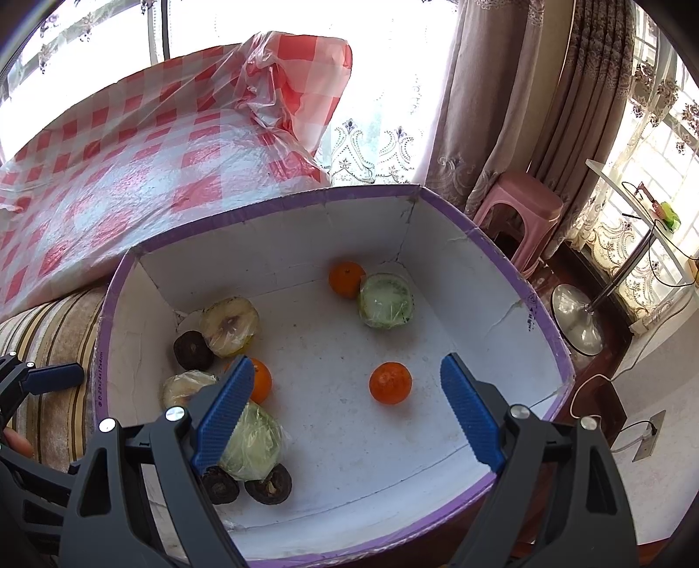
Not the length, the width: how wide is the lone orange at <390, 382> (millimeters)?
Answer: 38 mm.
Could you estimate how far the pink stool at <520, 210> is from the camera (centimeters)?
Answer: 81.5 cm.
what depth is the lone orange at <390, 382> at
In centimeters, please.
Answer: 21.6 cm.
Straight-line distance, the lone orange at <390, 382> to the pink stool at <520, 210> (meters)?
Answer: 0.921 m.
